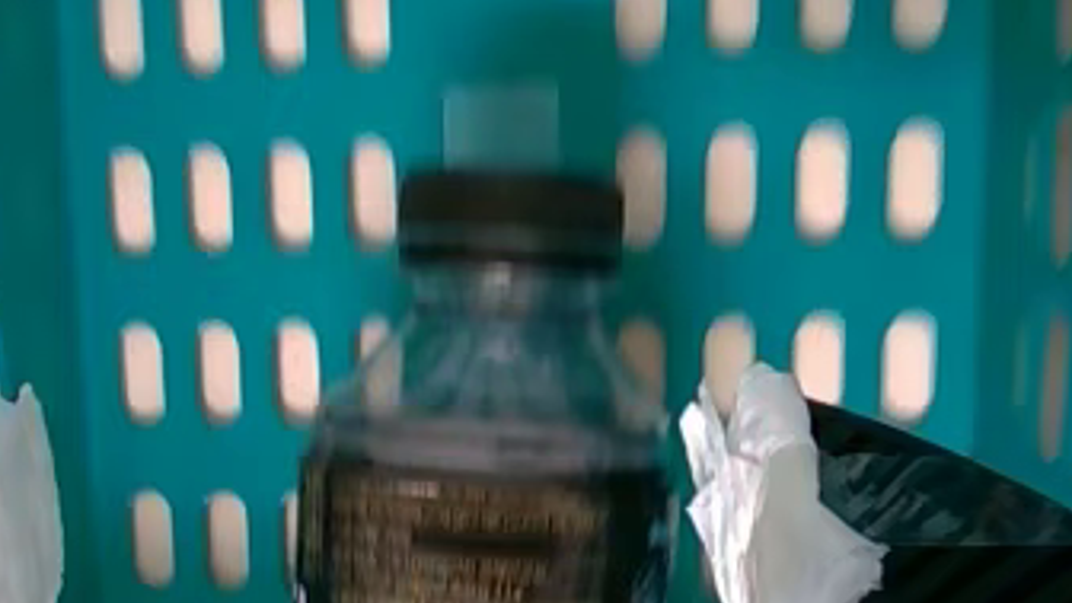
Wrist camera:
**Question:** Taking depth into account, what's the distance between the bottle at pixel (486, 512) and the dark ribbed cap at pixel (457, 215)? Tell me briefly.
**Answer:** I'd say 52 mm.

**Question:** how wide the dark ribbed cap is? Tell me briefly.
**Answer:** Somewhere near 15 mm.

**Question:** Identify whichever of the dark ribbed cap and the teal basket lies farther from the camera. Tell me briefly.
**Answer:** It would be the teal basket.

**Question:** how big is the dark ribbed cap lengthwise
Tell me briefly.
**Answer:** That's around 39 mm.

